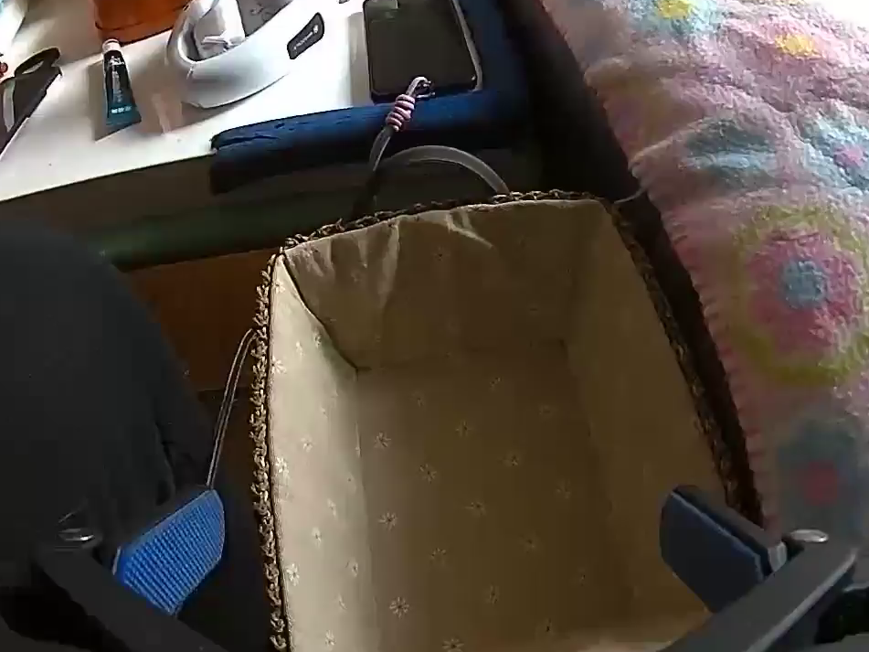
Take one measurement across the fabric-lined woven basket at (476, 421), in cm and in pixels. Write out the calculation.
Actual size ≈ 18.5 cm
Edge pixels: (256, 474), (710, 414)
Size in pixels = √((710 - 256)² + (474 - 414)²) = 458 px
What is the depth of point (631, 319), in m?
0.31
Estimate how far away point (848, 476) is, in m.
0.20
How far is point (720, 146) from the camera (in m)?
0.29
